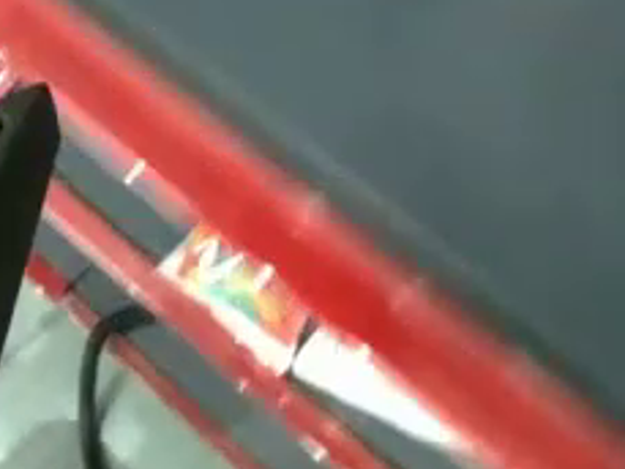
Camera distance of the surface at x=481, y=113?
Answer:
26.5 centimeters.
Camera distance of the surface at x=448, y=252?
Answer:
24.8 centimeters.
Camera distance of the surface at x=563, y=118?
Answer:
26.3 centimeters.
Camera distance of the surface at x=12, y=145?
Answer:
10.9 centimeters.
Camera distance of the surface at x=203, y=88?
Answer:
27.4 centimeters.
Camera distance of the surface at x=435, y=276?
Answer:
24.7 centimeters.
